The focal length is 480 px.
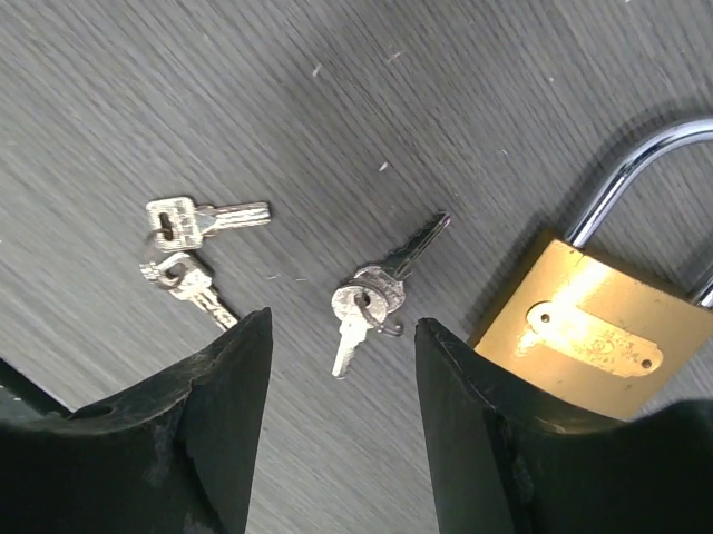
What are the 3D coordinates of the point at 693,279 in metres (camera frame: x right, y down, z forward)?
(0.115, 0.004, 0.165)

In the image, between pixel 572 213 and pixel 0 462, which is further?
pixel 572 213

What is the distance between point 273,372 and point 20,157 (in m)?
0.116

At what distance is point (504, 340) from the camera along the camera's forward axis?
16.2cm

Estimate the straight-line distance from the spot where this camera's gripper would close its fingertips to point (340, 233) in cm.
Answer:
3.2

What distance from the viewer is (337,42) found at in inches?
5.36

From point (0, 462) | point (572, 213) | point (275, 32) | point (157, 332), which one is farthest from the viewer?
point (157, 332)

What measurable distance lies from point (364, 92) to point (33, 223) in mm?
124

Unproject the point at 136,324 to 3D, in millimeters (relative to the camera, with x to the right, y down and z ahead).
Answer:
(-85, 22, 184)

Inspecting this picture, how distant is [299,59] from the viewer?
0.139 m

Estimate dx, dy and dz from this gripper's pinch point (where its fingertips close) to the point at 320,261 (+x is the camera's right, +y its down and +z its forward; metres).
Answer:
(-0.007, -0.019, 0.019)

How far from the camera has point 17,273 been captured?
0.577 feet

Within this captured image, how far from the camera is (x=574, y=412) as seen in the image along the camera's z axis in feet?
0.241

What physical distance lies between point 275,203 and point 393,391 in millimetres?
89

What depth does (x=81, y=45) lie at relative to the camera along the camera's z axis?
13.9 centimetres

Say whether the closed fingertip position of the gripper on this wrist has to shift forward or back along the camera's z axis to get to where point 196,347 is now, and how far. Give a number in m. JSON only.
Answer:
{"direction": "forward", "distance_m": 0.038}

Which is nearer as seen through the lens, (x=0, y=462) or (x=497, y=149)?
(x=0, y=462)

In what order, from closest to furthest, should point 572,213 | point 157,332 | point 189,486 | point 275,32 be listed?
point 189,486 < point 275,32 < point 572,213 < point 157,332

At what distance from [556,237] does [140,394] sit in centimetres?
12.3

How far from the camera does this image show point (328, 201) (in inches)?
6.21

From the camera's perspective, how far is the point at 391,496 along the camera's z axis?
0.222 metres

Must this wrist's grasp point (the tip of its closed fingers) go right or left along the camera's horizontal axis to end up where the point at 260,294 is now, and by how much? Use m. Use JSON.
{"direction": "left", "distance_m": 0.029}

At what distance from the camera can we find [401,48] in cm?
13.6

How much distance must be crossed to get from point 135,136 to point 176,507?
0.396 feet

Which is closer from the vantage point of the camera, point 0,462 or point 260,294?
point 0,462

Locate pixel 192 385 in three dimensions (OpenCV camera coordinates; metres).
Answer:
(-0.030, 0.021, 0.086)

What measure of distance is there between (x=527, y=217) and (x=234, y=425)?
0.111 meters
